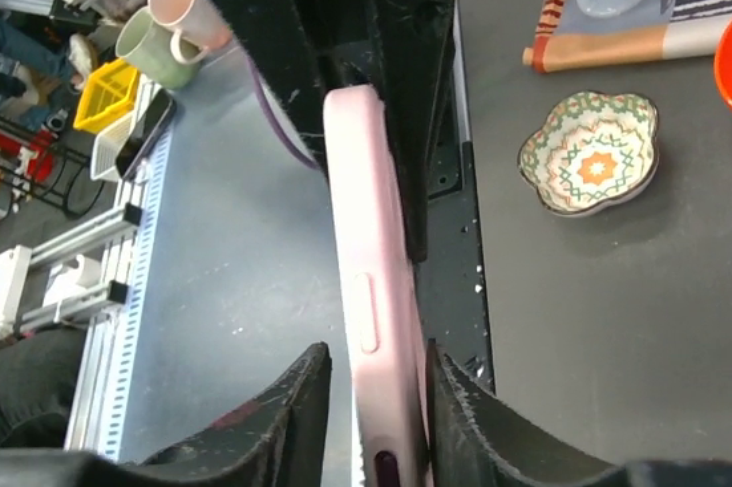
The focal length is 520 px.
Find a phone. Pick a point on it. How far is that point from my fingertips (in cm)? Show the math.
Where the fingertips would meet: pixel (378, 355), depth ≈ 14.9 cm
Phone: pixel (160, 113), depth ≈ 79.8 cm
Forward = object depth - fingertip depth = 79.8 - 14.9 = 64.9 cm
Right of the fingertips ≈ -35.4 cm
Down from the fingertips ≈ -28.4 cm
Total distance = √(forward² + right² + down²) = √(64.9² + (-35.4)² + (-28.4)²) = 79.2 cm
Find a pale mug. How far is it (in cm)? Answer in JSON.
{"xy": [142, 47], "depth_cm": 73.1}
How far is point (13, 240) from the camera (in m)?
3.330
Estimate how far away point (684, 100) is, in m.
0.380
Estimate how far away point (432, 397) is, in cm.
10.3
